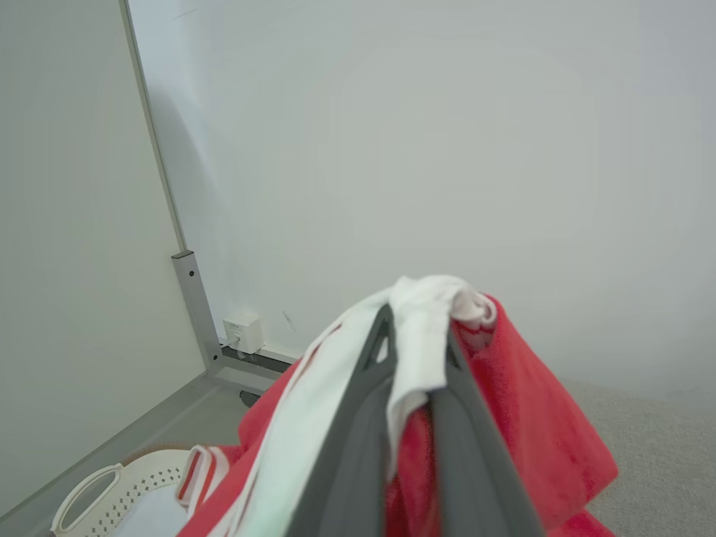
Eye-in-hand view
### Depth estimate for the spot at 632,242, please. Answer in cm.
about 49 cm

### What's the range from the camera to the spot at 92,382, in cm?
about 70 cm

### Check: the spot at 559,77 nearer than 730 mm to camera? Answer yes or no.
yes

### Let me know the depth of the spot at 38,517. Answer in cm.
about 63 cm

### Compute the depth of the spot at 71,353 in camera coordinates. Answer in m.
about 0.66 m

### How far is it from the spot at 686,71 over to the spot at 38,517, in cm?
about 118 cm

